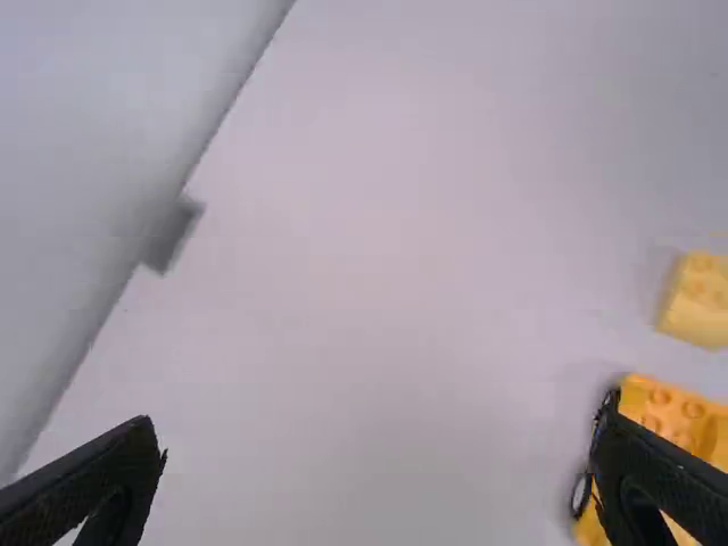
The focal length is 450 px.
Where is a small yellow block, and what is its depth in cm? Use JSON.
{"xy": [696, 300], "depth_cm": 24.5}
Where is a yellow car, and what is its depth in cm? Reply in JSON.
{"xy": [671, 415], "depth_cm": 23.0}
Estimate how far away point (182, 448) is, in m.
0.31
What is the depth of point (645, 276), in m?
0.27
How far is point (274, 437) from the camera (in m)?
0.30
